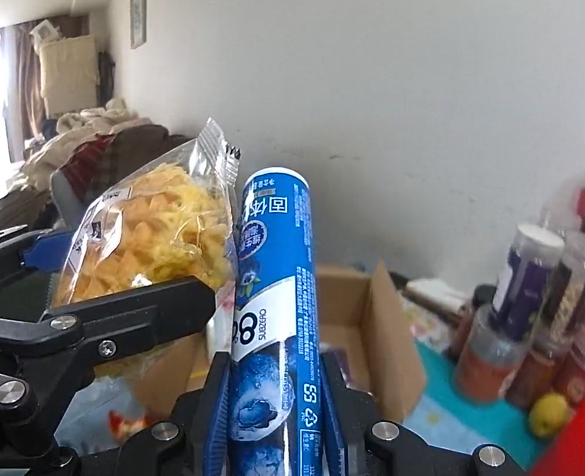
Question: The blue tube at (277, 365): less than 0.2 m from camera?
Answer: yes

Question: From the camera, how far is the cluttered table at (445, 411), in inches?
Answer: 14.4 in

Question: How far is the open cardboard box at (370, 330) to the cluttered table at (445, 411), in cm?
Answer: 14.5 cm

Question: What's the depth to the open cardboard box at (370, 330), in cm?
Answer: 44.2 cm

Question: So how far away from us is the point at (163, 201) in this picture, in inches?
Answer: 4.6 in

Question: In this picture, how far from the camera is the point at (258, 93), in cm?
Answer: 96.3 cm

